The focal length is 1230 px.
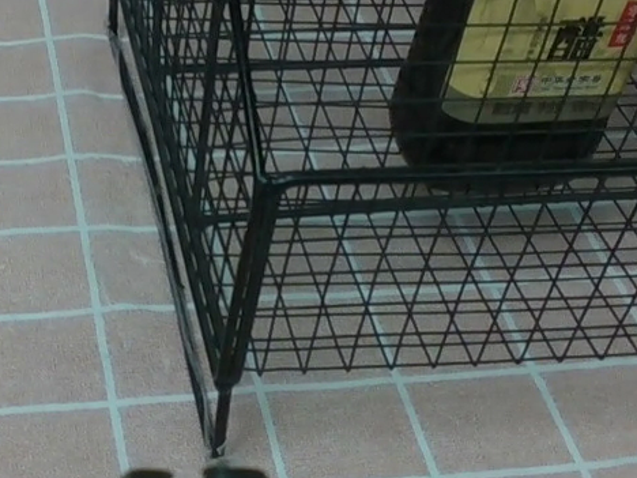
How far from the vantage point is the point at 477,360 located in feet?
1.39

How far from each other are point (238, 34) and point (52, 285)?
0.15 m

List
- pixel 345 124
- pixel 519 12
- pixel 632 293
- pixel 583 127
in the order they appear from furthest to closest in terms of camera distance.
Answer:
pixel 345 124
pixel 632 293
pixel 583 127
pixel 519 12

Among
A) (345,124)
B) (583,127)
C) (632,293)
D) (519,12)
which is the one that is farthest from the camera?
(345,124)

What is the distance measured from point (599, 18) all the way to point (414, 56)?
2.27 inches

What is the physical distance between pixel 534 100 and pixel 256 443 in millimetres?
142

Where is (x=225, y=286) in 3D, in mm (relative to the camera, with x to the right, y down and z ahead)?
(-28, 15, 373)

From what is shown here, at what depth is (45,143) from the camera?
1.535ft

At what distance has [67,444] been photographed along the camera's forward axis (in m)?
0.37

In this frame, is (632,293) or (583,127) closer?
(583,127)

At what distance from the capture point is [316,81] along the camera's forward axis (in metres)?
0.52

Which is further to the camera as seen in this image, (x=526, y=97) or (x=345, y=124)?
(x=345, y=124)

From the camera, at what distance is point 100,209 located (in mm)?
447

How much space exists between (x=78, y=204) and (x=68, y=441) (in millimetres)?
108

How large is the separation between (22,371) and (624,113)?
0.940 feet

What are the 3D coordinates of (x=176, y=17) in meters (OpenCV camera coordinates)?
(-0.047, -0.073, 0.402)

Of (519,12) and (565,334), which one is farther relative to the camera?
(565,334)

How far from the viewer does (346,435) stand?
0.39 meters

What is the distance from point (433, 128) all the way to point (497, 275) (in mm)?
71

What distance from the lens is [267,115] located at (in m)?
0.50

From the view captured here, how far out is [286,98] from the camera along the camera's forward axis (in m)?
0.51

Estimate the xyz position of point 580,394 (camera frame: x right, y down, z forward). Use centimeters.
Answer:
(8.6, 5.1, 41.9)

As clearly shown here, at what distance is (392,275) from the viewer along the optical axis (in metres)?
0.44
